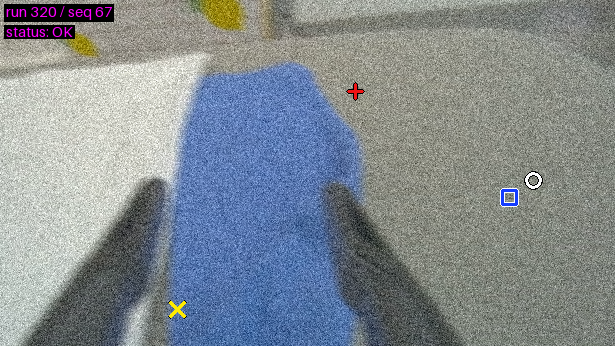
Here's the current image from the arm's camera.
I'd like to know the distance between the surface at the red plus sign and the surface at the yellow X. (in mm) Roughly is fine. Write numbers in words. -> one hundred ninety-two millimetres
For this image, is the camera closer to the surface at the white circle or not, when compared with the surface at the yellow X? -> no
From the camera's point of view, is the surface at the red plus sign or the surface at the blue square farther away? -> the surface at the red plus sign
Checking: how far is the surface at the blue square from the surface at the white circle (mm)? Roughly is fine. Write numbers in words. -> twenty-one millimetres
